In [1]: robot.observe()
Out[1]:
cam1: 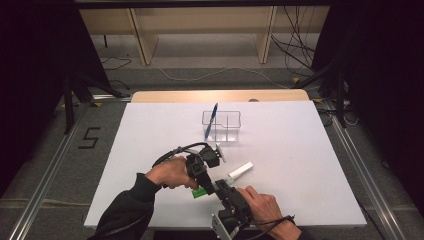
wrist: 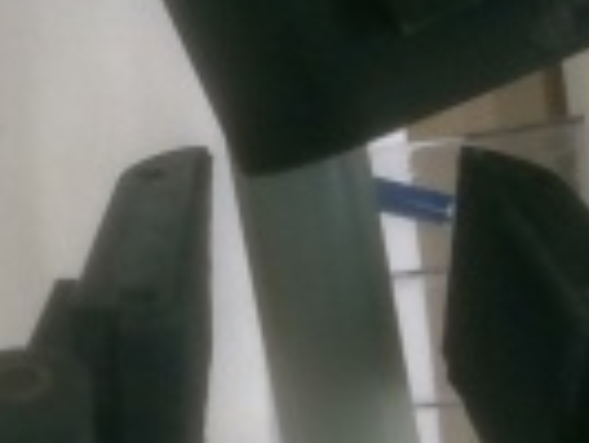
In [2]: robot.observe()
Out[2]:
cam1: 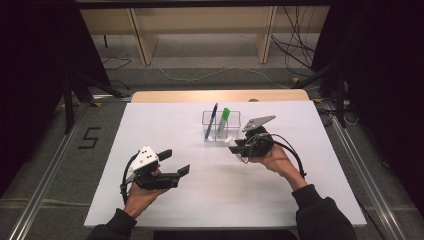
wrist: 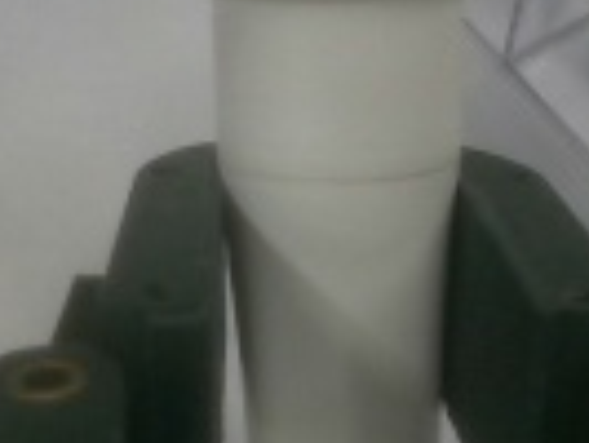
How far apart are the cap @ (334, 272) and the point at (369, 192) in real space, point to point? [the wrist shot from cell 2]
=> Taking depth into account, the cap @ (334, 272) and the point at (369, 192) are 9 mm apart.
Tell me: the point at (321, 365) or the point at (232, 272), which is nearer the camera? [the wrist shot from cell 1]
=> The point at (321, 365) and the point at (232, 272) differ in depth, and the closer of them is the point at (321, 365).
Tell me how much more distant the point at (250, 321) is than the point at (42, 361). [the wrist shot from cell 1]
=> The difference in camera distance, the point at (250, 321) minus the point at (42, 361), is 222 mm.
